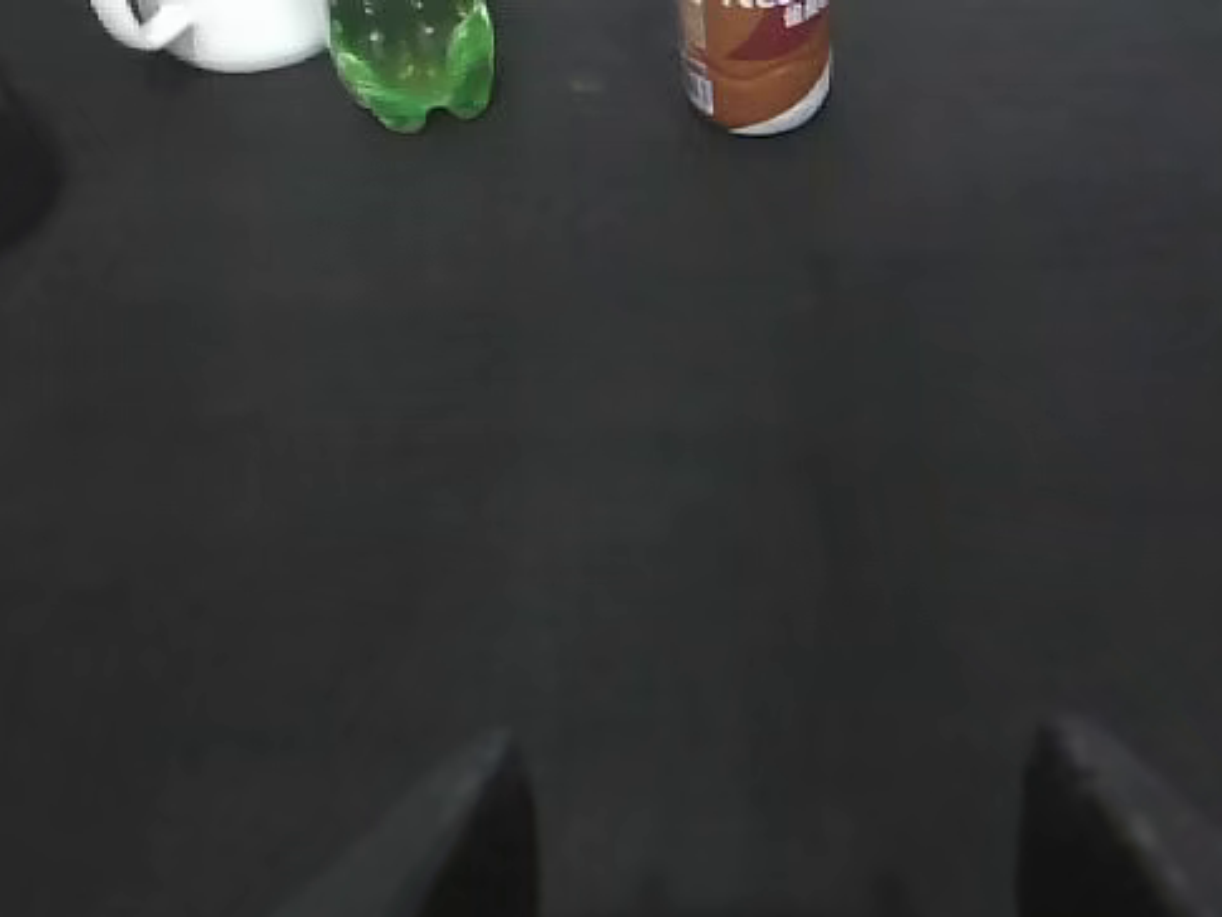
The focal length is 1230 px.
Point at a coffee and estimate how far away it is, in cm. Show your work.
Location: (757, 59)
Endpoints: (681, 69), (830, 69)
Size in pixels = 830 - 681 = 149 px
True size ~ 5.1 cm
Distance = focal length * true size / size in pixels = 1230 * 5.1 / 149 = 42.1 cm
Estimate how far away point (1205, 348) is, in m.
0.374
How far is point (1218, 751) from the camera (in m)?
0.298
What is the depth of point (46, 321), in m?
0.414
